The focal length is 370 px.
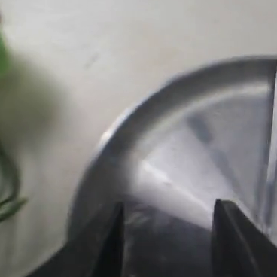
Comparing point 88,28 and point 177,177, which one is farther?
point 88,28

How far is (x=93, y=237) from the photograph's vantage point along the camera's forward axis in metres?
0.093

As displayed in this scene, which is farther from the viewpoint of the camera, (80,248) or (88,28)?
(88,28)

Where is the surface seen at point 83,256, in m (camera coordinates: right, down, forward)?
(-0.012, 0.026, 0.084)

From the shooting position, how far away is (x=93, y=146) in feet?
0.839

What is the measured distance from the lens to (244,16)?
0.263 metres

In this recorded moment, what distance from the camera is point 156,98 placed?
0.784 ft

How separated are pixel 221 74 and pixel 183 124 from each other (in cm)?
4.2

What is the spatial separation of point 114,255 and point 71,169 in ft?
0.510

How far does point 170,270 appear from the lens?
0.738 ft

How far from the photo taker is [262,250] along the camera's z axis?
84 millimetres

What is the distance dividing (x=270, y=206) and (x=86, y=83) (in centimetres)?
15.0

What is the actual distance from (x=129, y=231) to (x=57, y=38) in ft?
0.497

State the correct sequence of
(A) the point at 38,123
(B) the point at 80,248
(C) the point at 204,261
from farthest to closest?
(A) the point at 38,123 > (C) the point at 204,261 > (B) the point at 80,248

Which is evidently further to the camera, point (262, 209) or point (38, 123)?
point (38, 123)

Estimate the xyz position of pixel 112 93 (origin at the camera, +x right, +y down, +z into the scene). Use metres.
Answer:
(-0.018, -0.032, 0.263)

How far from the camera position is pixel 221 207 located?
0.109 metres

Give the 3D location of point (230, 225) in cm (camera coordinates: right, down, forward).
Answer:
(2.4, 2.3, 9.6)

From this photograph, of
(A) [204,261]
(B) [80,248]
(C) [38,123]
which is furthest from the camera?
(C) [38,123]

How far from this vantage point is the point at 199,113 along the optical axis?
243 mm

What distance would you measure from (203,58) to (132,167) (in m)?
0.093

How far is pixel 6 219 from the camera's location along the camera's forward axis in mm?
252
